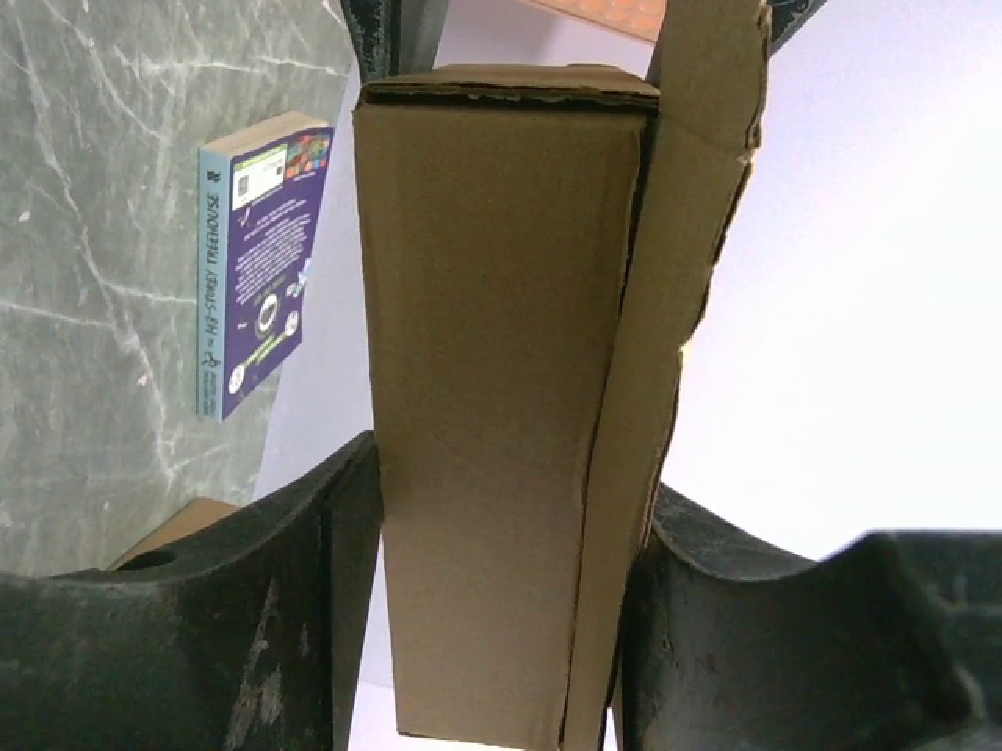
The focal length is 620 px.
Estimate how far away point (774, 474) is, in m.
0.654
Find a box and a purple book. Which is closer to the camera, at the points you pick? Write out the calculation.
Box: at (534, 312), depth ≈ 11.0 cm
Purple book: at (262, 172), depth ≈ 38.6 cm
Depths: 11.0 < 38.6
Closer: box
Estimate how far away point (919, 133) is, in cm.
57.1
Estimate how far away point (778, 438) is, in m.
0.643
